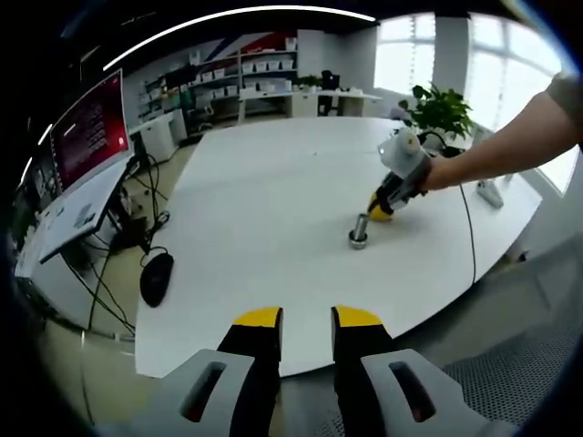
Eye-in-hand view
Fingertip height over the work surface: 15.2 cm
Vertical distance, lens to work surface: 27.4 cm
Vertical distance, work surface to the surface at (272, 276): 0.0 cm
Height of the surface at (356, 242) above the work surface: 1.7 cm
